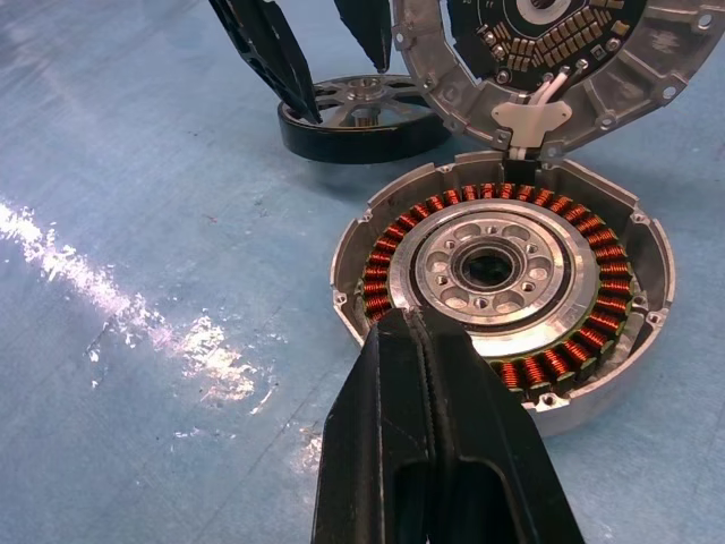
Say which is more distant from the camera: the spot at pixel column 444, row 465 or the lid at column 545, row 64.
The lid at column 545, row 64
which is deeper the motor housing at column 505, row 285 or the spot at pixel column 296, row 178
The spot at pixel column 296, row 178
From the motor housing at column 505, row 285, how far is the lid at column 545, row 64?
~73 mm
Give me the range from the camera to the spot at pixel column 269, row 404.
~160 mm
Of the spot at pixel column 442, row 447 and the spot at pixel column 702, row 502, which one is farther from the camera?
The spot at pixel column 702, row 502
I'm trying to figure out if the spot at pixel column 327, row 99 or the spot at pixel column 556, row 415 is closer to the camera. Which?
The spot at pixel column 556, row 415
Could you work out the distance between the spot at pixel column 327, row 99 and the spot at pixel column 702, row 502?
~204 mm
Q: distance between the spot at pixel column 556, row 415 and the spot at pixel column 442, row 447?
~59 mm
